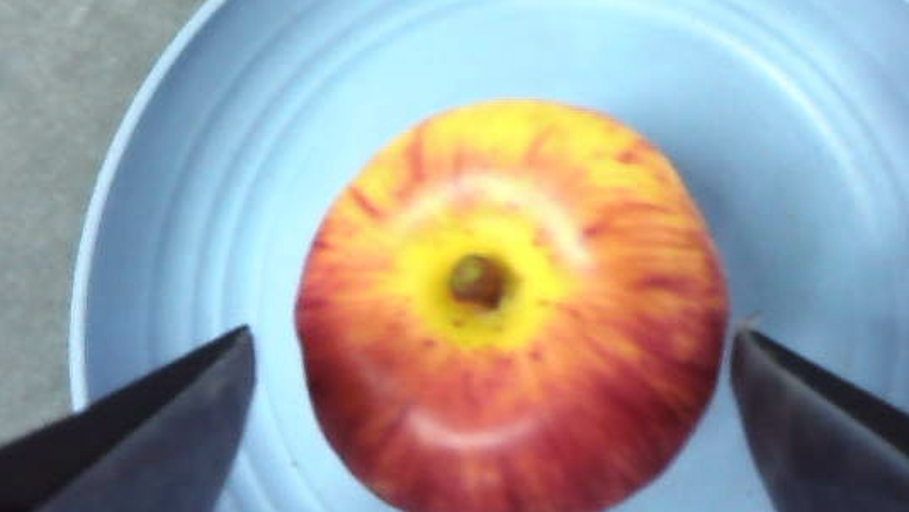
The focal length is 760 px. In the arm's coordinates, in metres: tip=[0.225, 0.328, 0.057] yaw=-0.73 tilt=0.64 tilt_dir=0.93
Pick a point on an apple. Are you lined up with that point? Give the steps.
Apple: at (513, 312)
Where the gripper would land if lowered vertically: (500, 346)
Gap right in the image ≈ 0.004 m
Gap up in the image ≈ 0.002 m
Image right, in the arm's axes = (cos(yaw), sin(yaw)) = (cos(-0.73), sin(-0.73)) = (0.745, -0.667)
Image up, in the arm's axes = (-sin(yaw), cos(yaw)) = (0.667, 0.745)
Move = gap right * image right + gap up * image up = 0.004 * (0.745, -0.667) + 0.002 * (0.667, 0.745) = (0.004, -0.001) m
Target = tip + move = (0.225, 0.328) + (0.004, -0.001) = (0.229, 0.327) m
Length of the move = sqrt(0.004^2 + (-0.001)^2) = 0.004 m
Lined up (within 0.02 m)? 0.004 < 0.02, so yes
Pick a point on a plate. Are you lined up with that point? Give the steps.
Plate: at (829, 82)
Where the gripper would land if lowered vertically: (500, 346)
Gap right in the image ≈ 0.073 m
Gap up in the image ≈ 0.061 m
Image right, in the arm's axes = (cos(yaw), sin(yaw)) = (cos(-0.73), sin(-0.73)) = (0.745, -0.667)
Image up, in the arm's axes = (-sin(yaw), cos(yaw)) = (0.667, 0.745)
Move = gap right * image right + gap up * image up = 0.073 * (0.745, -0.667) + 0.061 * (0.667, 0.745) = (0.095, -0.003) m
Target = tip + move = (0.225, 0.328) + (0.095, -0.003) = (0.320, 0.325) m
Length of the move = sqrt(0.095^2 + (-0.003)^2) = 0.095 m
Lined up (within 0.02 m)? 0.095 >= 0.02, so no
